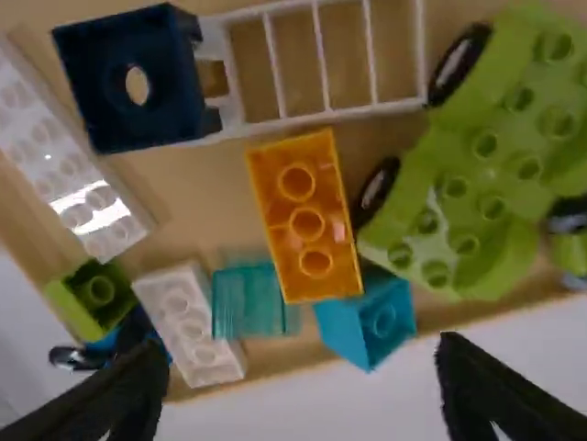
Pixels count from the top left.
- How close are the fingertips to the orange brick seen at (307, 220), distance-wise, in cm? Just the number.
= 5.4
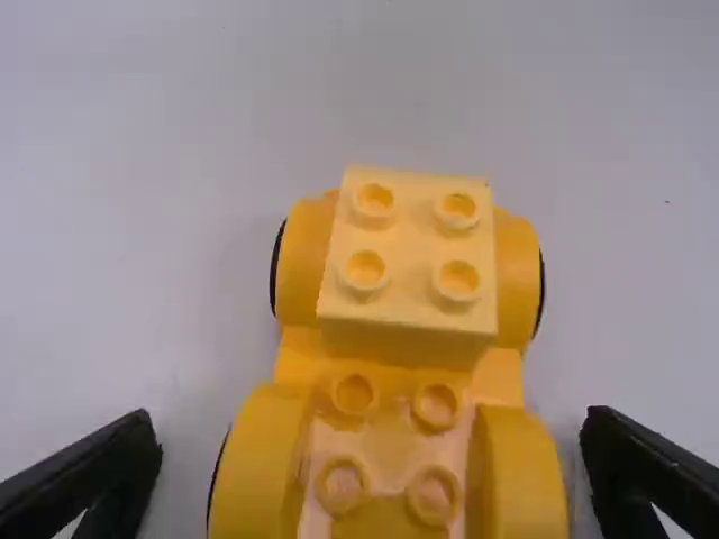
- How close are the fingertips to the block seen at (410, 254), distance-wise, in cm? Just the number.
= 4.1
